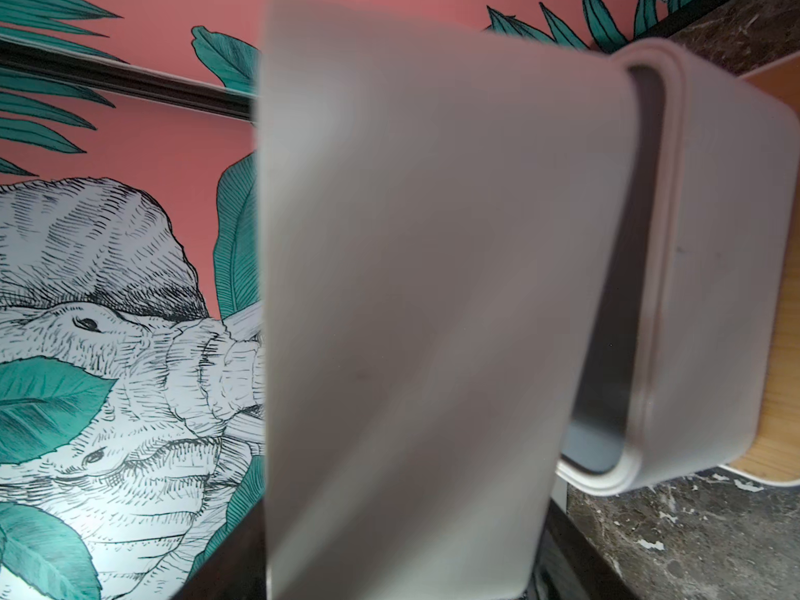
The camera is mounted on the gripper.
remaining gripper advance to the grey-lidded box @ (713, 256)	27 millimetres
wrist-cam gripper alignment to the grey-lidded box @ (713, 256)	84 millimetres right, 57 millimetres up
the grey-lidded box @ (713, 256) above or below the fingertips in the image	above
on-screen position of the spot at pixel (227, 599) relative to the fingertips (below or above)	below
